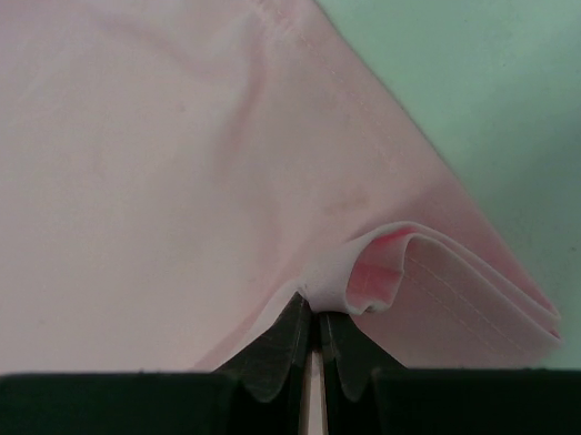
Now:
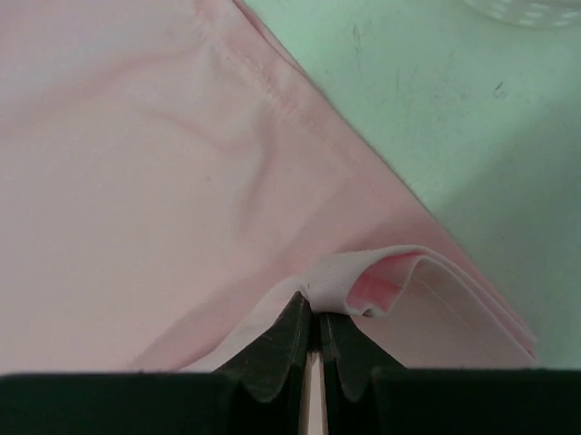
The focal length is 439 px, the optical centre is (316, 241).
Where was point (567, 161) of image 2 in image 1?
[571, 33]
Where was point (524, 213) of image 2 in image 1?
[519, 94]
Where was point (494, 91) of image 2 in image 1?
out of view
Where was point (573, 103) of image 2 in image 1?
out of view
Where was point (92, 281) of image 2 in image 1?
[17, 174]
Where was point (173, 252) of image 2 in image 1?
[113, 139]
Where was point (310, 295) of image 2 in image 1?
moved
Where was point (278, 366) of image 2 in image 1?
on the gripper
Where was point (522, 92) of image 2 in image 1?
out of view
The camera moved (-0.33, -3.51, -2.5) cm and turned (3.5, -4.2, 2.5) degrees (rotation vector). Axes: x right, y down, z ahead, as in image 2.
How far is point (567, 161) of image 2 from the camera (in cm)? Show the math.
Same point in image 1: (571, 33)
Lens distortion: small
Corrected for the turn = (571, 33) rotated by (-3.5, 4.2, -2.5) degrees = (599, 45)
Parallax in y = 45 - 161 = -116 px
Pixels from centre = 45 - 241 = -196 px
Depth = (focal length * move down - pixels from centre * move ahead) / parallax = (439 * (-3.51) - (-196) * (-2.5)) / (-116) = (-1540.89 - 490) / (-116) = -2030.89 / (-116) = 17.5 cm
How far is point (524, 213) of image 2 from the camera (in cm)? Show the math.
Same point in image 1: (519, 94)
Lens distortion: small
Corrected for the turn = (519, 94) rotated by (-3.5, 4.2, -2.5) degrees = (549, 109)
Parallax in y = 109 - 213 = -104 px
Pixels from centre = 109 - 241 = -132 px
Depth = (focal length * move down - pixels from centre * move ahead) / parallax = (439 * (-3.51) - (-132) * (-2.5)) / (-104) = (-1540.89 - 330) / (-104) = -1870.89 / (-104) = 18.0 cm
